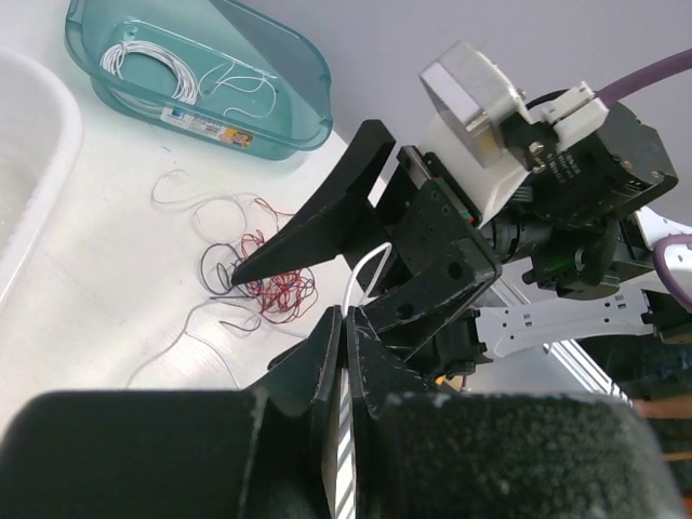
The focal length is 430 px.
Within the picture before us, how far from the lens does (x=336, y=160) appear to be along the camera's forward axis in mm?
771

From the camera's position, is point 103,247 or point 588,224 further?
point 103,247

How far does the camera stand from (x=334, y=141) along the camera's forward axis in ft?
2.586

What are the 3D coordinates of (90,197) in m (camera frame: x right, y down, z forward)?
(-0.318, -0.085, 0.518)

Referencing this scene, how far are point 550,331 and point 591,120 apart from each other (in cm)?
41.9

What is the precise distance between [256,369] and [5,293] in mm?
291

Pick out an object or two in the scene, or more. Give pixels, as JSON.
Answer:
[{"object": "teal bin", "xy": [283, 128]}]

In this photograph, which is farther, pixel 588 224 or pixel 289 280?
pixel 289 280

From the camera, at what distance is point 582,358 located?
0.934m

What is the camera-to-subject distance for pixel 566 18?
1.883 feet

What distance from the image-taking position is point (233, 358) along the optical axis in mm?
538

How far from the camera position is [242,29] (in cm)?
70.1

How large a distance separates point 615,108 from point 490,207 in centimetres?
10.0

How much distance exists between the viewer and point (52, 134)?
0.406 m

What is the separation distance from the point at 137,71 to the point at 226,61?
6.18 inches

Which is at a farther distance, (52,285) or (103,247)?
(103,247)

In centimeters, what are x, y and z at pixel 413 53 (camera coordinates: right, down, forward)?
(10.9, -35.6, 70.6)

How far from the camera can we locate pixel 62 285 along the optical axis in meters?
0.467
